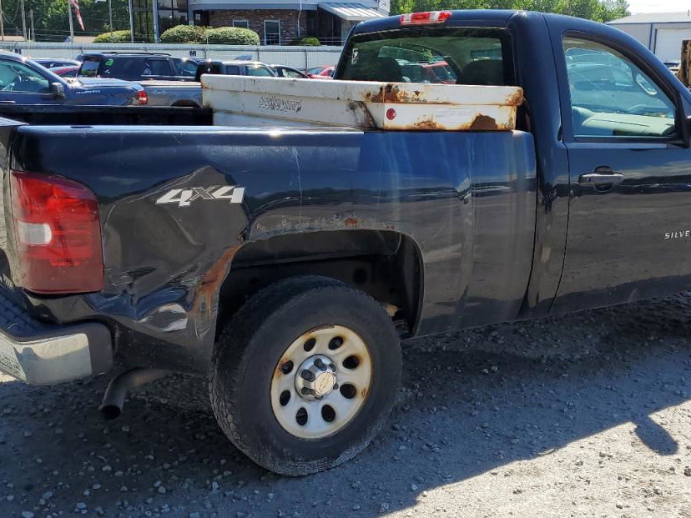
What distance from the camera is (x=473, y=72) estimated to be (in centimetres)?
435

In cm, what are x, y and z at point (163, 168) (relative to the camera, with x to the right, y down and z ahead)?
(-65, -32, 303)

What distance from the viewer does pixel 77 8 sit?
51.7 metres

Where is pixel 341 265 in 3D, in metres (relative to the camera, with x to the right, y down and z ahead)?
(-0.02, 0.03, 4.00)

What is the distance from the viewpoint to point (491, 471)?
3734mm

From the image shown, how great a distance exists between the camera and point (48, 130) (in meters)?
2.91

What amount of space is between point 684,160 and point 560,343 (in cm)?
145

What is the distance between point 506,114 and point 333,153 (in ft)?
3.06

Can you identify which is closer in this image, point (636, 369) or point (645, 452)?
point (645, 452)

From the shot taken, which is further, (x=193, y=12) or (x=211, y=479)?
(x=193, y=12)

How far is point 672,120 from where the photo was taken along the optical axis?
4.58 m

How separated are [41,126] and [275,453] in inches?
62.2

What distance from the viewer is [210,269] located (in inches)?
126

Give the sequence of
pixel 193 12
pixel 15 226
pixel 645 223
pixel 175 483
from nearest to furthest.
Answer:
1. pixel 15 226
2. pixel 175 483
3. pixel 645 223
4. pixel 193 12

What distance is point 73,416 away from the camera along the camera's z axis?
13.7 feet

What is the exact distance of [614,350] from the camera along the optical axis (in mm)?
5247

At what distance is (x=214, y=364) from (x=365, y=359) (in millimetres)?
666

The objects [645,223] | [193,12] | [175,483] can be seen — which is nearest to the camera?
[175,483]

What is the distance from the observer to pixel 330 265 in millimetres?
3969

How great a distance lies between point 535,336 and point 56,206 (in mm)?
3453

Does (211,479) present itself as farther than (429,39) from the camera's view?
No

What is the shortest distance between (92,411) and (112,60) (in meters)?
16.0

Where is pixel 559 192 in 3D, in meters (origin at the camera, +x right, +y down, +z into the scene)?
(1.03, -0.32, 4.02)
